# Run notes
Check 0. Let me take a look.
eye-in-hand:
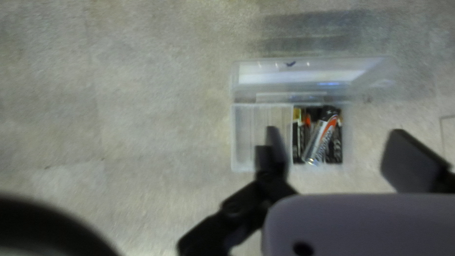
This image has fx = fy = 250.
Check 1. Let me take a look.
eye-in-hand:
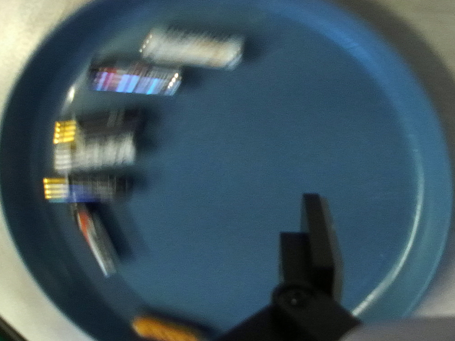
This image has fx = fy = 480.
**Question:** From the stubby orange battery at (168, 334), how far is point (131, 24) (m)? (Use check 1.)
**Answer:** The segment joining the stubby orange battery at (168, 334) and point (131, 24) has a length of 0.189 m.

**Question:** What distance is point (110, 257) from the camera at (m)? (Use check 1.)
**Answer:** From the lens, point (110, 257) is about 0.298 m away.

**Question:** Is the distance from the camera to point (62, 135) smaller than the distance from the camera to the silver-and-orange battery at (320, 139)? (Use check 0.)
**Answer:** no

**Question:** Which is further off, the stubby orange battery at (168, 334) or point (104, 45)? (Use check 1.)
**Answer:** Of the stubby orange battery at (168, 334) and point (104, 45), the one farther from the camera is the stubby orange battery at (168, 334).

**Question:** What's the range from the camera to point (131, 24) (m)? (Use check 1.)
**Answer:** The camera's distance to point (131, 24) comes out to 0.255 m.

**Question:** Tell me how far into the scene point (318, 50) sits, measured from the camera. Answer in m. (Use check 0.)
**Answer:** The camera's distance to point (318, 50) comes out to 0.225 m.

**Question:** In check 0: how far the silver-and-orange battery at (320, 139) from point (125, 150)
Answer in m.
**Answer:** The segment joining the silver-and-orange battery at (320, 139) and point (125, 150) has a length of 0.171 m.

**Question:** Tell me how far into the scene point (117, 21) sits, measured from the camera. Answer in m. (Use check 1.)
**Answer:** Along the camera's viewing axis, point (117, 21) is 0.253 m out.

